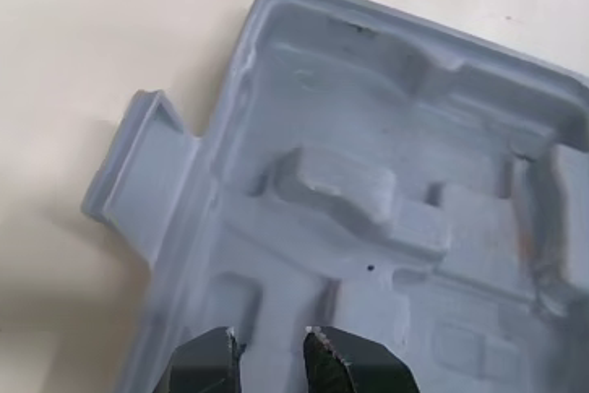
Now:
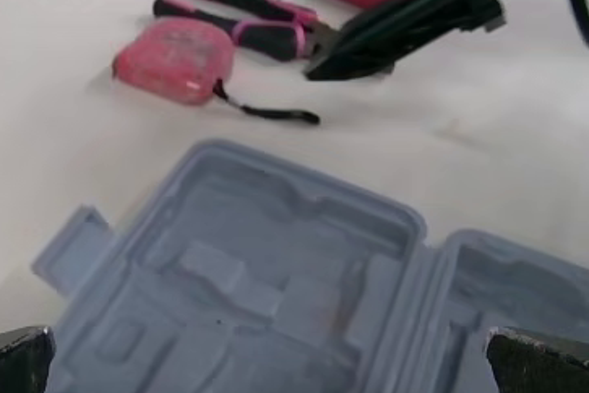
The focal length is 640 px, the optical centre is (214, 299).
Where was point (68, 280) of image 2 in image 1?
[142, 220]
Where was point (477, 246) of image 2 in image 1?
out of view
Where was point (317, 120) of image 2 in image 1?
out of view
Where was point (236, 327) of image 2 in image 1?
[393, 271]
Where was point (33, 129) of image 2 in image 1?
out of view
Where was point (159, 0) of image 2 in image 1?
out of view
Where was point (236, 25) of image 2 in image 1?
out of view
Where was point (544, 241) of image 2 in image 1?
out of view
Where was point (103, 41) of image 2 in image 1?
out of view
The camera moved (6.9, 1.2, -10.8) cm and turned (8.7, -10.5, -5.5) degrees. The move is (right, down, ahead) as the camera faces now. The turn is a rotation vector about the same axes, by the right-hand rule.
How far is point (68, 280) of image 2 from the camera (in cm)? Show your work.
Same point in image 1: (142, 220)
Lens distortion: small
Corrected for the turn = (142, 220) rotated by (-8.7, 10.5, 5.5) degrees = (263, 317)
Parallax in x = 263 - 68 = 195 px
Pixels from centre = 263 - 214 = 49 px
Depth = (focal length × move right - pixels from centre × move ahead) / parallax = (640 × 6.9 - 49 × (-10.8)) / 195 = (4416 - (-529.2)) / 195 = 4945.2 / 195 = 25.4 cm
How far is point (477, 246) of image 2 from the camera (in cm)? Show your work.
Same point in image 1: out of view, so can't triangulate
Estimated depth ≈ 28.6 cm
